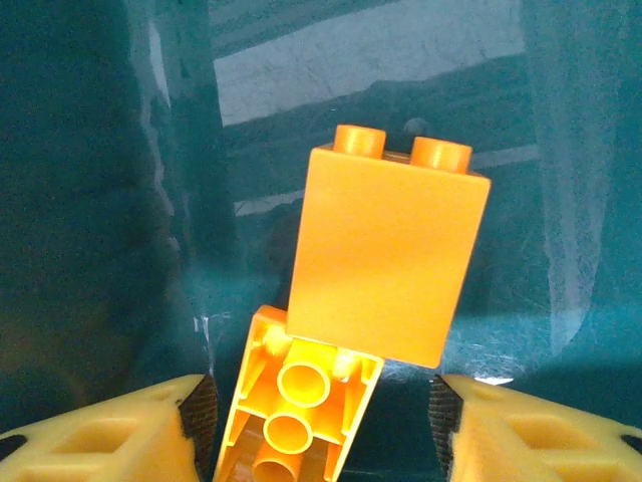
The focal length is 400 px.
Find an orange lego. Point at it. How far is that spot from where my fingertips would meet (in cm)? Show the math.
Where the fingertips would meet: at (323, 394), depth ~ 9.3 cm
Orange lego: at (391, 220), depth ~ 7.2 cm
Ahead = object depth - fingertip depth = 7.2 - 9.3 = -2.1 cm
Right of the fingertips ~ 1.2 cm
Down from the fingertips ~ -4.0 cm
Distance = sqrt(ahead**2 + right**2 + down**2) = sqrt((-2.1)**2 + 1.2**2 + (-4.0)**2) = 4.7 cm
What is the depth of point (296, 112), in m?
0.10
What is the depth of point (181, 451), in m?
0.07
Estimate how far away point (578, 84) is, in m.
0.09
